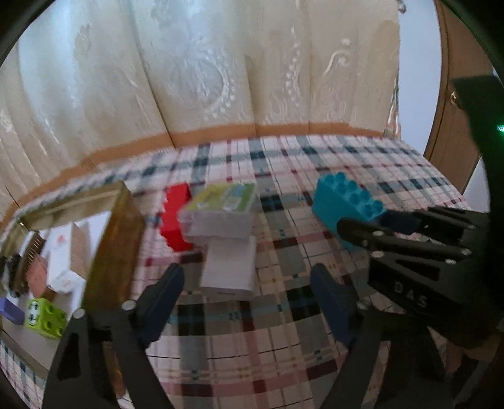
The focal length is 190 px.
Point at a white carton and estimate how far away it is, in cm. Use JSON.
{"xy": [228, 277], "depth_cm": 12.4}
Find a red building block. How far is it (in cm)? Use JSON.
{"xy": [179, 193], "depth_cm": 17.4}
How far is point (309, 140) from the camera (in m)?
0.309
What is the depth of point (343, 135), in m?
0.325
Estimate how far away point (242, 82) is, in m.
0.242
